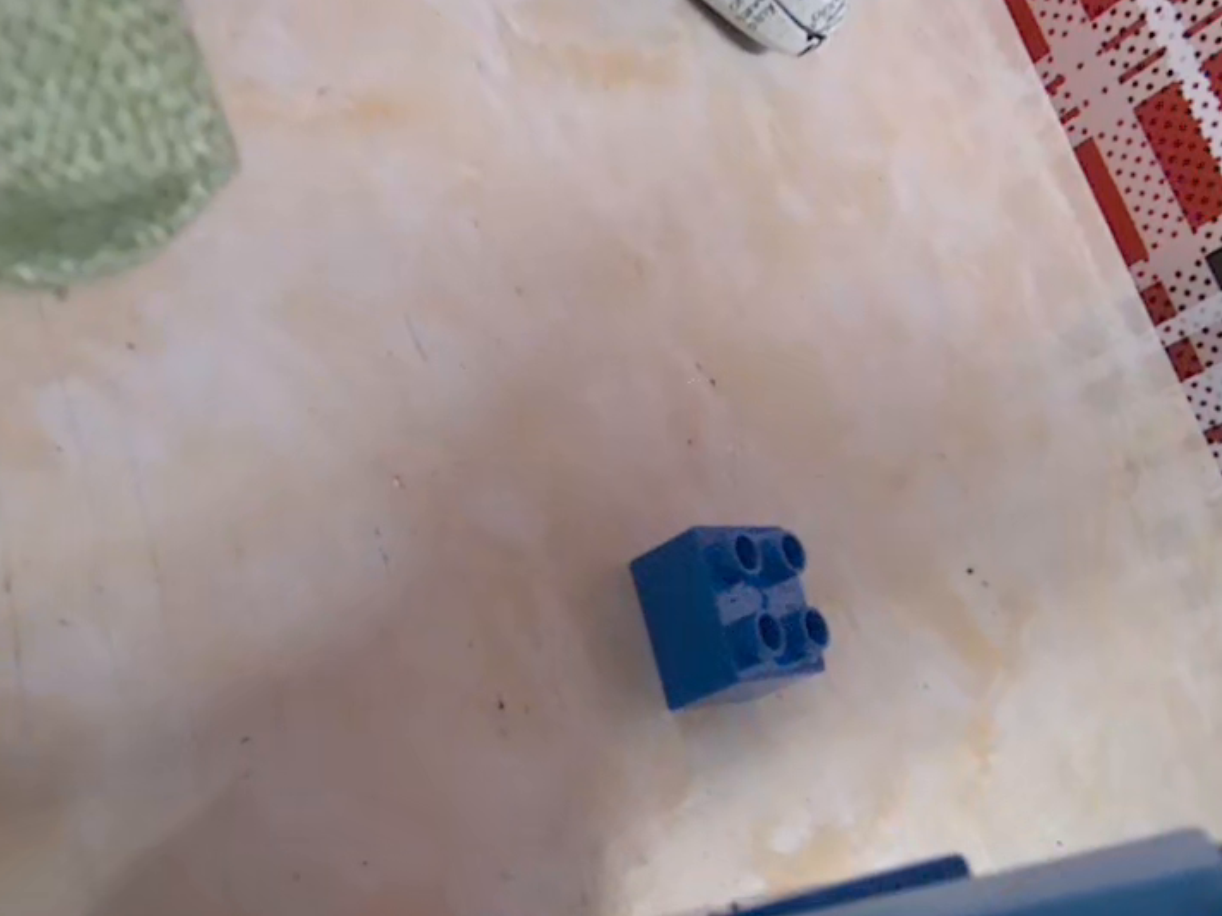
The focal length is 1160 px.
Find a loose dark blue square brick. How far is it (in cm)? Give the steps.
Pixel: (731, 612)
Opposite edges: (647, 631), (804, 586)
Span in pixels = √((804 − 647)² + (631 − 586)²) = 163 px
Real span ≈ 3.6 cm
Depth = focal length × real span / span in pixels = 1160 × 3.6 / 163 = 25.6 cm
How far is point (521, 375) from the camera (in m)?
0.243
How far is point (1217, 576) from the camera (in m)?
0.479
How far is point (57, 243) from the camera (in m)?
0.085
